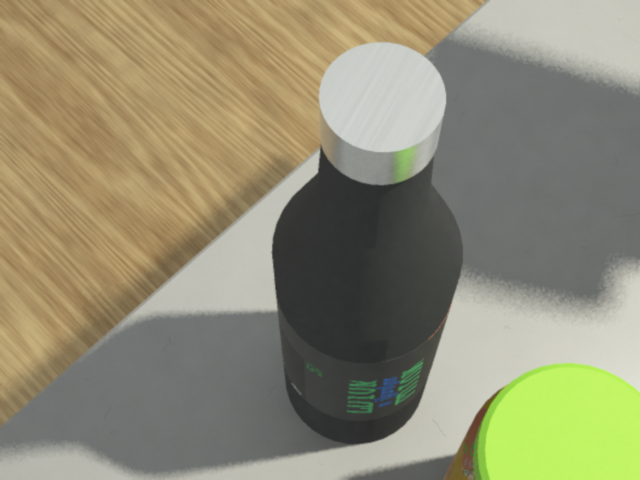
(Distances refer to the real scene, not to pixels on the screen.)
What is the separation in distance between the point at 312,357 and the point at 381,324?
0.153ft

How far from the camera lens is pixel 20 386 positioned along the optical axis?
1.101m

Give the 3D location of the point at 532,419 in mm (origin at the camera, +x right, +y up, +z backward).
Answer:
(65, -55, -336)

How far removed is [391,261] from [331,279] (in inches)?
0.78

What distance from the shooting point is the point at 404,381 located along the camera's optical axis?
0.389 m

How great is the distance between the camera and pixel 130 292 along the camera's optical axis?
1.141 meters

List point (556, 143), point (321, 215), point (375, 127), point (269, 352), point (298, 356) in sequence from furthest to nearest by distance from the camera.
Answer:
point (556, 143) > point (269, 352) > point (298, 356) > point (321, 215) > point (375, 127)

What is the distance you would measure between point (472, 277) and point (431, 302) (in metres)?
0.162

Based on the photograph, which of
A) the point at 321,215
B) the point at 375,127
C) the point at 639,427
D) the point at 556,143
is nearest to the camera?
the point at 375,127

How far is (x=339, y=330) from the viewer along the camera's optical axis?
0.333 metres

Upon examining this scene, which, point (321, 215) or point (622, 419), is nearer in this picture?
point (321, 215)

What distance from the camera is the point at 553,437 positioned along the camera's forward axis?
0.334 m

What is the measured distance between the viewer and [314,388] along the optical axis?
0.402m

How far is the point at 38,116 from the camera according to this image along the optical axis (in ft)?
4.013

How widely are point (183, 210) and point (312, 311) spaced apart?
2.816 feet

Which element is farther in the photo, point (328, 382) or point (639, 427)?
point (328, 382)

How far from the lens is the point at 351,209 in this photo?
287 millimetres

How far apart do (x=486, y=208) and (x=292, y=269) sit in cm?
19.4

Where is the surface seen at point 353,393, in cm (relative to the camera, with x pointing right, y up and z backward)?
(1.2, -5.4, -38.9)

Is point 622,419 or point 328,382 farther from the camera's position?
point 328,382

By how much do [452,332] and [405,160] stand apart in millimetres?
230

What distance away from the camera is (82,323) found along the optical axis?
1127 millimetres

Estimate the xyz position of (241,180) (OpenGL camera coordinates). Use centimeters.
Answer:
(-8.5, 6.4, -119.2)
